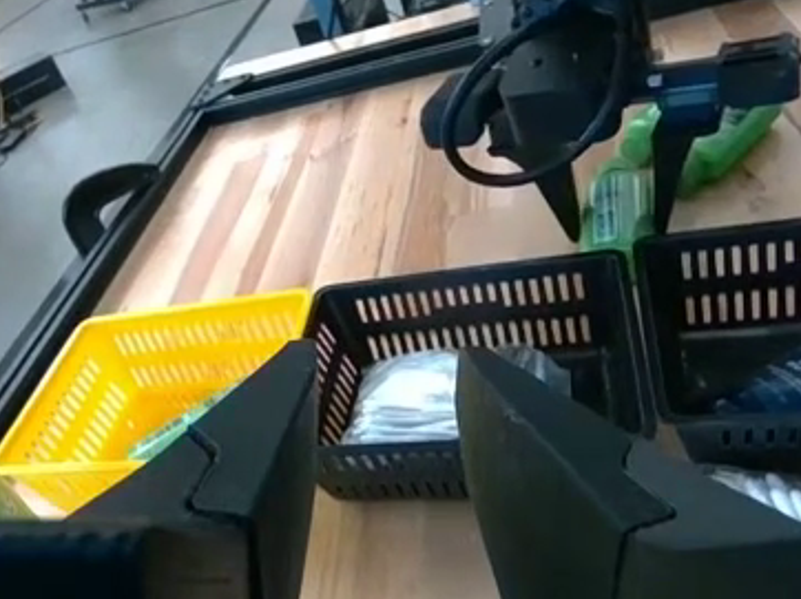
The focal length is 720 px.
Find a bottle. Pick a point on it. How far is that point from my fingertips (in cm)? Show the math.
Where the fingertips would meet: pixel (393, 389), depth: about 11.0 cm
Bottle: pixel (620, 191), depth: about 41.1 cm
Ahead = object depth - fingertip depth = 41.1 - 11.0 = 30.1 cm
Right of the fingertips: about 15.9 cm
Down from the fingertips: about -6.1 cm
Distance = sqrt(ahead^2 + right^2 + down^2) = sqrt(30.1^2 + 15.9^2 + (-6.1)^2) = 34.6 cm
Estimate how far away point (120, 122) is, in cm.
375.3
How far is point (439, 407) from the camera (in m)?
0.312
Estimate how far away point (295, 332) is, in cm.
36.4
